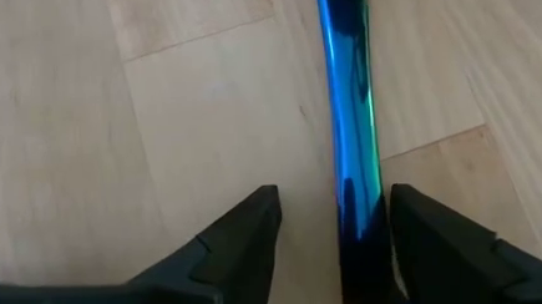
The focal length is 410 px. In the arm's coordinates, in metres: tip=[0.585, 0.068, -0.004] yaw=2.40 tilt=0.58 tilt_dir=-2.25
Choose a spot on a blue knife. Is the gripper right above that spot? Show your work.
Blue knife: pixel (344, 94)
Spot straight below the gripper: (341, 204)
Error right in the image ≈ 0.001 m
Error up in the image ≈ 0.027 m
Image right, in the arm's axes = (cos(yaw), sin(yaw)) = (cos(2.40), sin(2.40)) = (-0.737, 0.675)
Image up, in the arm's axes = (-sin(yaw), cos(yaw)) = (-0.675, -0.737)
Move = error right × image right + error up × image up = 0.001 × (-0.737, 0.675) + 0.027 × (-0.675, -0.737) = (-0.019, -0.019) m
Goal = tip + move = (0.585, 0.068) + (-0.019, -0.019) = (0.566, 0.049) m
Distance to move = √((-0.019)² + (-0.019)²) = 0.027 m
Lined up (within 0.02 m)? 0.027 ≥ 0.02, so no
